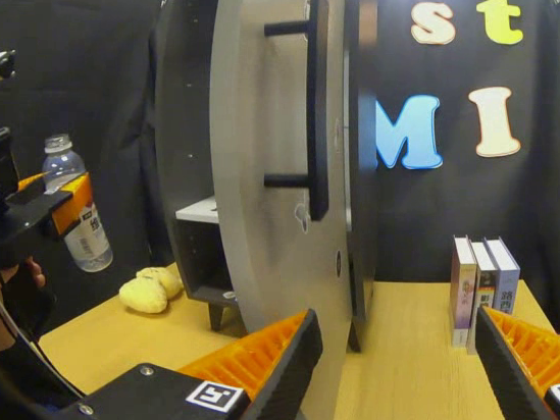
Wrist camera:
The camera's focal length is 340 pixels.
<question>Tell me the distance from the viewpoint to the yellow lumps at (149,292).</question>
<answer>Looks like 69.2 centimetres.</answer>
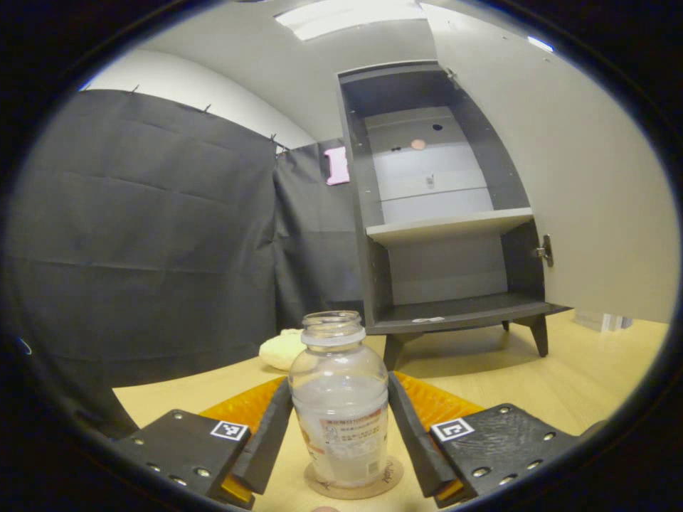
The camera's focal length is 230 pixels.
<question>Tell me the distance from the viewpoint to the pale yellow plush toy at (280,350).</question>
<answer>Looks like 42.9 centimetres.</answer>
